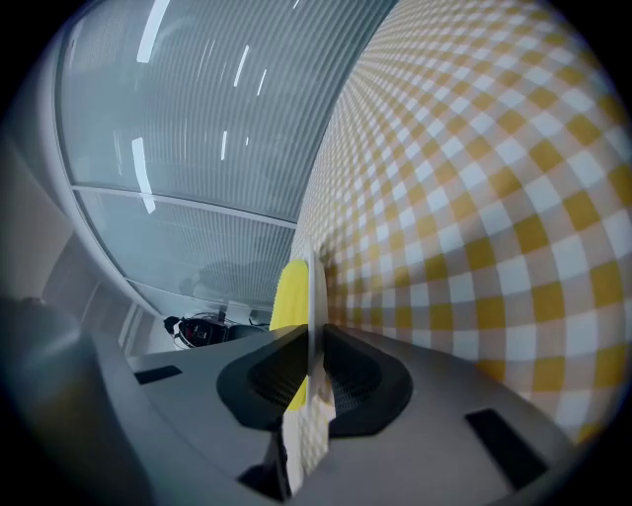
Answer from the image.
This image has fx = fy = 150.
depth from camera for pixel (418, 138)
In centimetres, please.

The camera is separated from pixel (418, 138) by 7.7 cm.

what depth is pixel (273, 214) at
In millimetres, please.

The camera sees pixel (273, 214) at a depth of 667 mm.

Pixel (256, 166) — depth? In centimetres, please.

Relative to the camera, pixel (256, 166) sits at a depth of 49.9 cm.

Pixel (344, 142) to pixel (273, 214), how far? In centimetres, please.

The real-world distance between pixel (344, 142) and pixel (273, 214) is approximately 52.0 cm.

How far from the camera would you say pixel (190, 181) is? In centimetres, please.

Pixel (190, 181) sits 48.7 cm from the camera.

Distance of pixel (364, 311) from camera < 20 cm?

Yes

